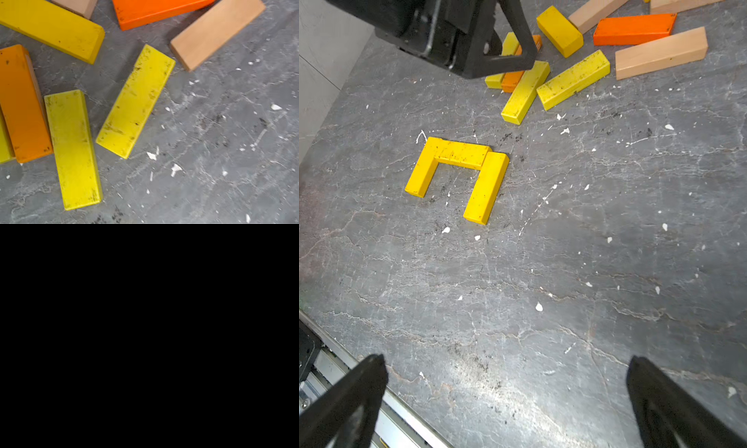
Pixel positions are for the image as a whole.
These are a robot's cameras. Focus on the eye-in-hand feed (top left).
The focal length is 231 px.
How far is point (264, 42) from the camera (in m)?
0.219
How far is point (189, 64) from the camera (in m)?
0.198
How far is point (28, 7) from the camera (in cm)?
18.5
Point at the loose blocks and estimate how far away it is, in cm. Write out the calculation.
Location: (72, 148)
Endpoints: (54, 153), (93, 146)
Size in the image = sqrt((93 - 54)^2 + (153 - 146)^2) = 40 px
Physical size ≈ 3.2 cm
Depth = focal length * physical size / size in the image = 231 * 3.2 / 40 = 18.5 cm
